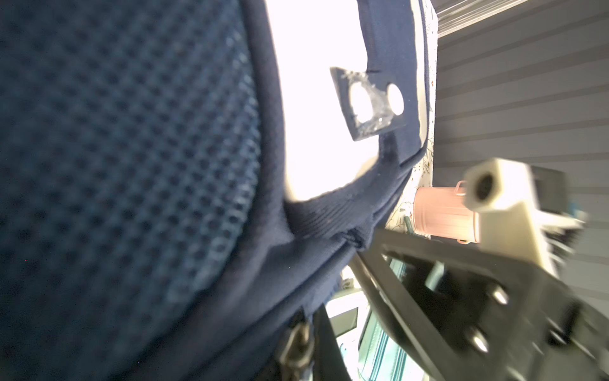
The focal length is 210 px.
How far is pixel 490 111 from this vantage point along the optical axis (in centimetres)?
47.9

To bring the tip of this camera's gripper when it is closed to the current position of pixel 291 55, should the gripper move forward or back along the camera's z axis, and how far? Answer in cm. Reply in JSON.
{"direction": "back", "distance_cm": 3.8}

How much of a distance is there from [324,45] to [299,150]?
0.102 ft

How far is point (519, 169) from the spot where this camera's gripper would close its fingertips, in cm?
15.4

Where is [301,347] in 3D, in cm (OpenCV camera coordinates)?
(-0.1, 4.8, 7.0)

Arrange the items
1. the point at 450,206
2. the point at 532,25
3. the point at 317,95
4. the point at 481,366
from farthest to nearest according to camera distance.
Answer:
the point at 532,25, the point at 450,206, the point at 481,366, the point at 317,95

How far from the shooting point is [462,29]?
524 mm

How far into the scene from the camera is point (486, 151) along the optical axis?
48.1 centimetres

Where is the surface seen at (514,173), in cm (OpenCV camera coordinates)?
(13.1, -1.0, 13.3)

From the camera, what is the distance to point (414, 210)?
0.415 meters

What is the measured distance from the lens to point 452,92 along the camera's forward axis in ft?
1.746

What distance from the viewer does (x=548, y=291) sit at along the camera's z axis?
0.303 ft

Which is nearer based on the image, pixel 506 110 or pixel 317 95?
pixel 317 95

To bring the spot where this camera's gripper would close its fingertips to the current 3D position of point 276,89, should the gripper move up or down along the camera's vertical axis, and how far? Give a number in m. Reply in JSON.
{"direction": "up", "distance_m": 0.074}

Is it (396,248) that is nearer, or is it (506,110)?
(396,248)

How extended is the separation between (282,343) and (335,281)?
0.033m

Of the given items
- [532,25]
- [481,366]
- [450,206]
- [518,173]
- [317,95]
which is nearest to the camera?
[317,95]

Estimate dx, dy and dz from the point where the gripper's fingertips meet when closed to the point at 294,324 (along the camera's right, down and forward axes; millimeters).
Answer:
(-3, -5, -16)

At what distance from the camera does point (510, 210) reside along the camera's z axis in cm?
13.1

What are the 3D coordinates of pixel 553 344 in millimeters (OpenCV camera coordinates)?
(104, 61, 89)

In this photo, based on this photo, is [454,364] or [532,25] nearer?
[454,364]

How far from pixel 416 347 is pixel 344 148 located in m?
0.093

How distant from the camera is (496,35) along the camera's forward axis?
1.566ft

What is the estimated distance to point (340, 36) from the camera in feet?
0.231

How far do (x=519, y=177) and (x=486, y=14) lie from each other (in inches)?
23.18

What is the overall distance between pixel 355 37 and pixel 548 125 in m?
0.575

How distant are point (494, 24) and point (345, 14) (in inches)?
25.65
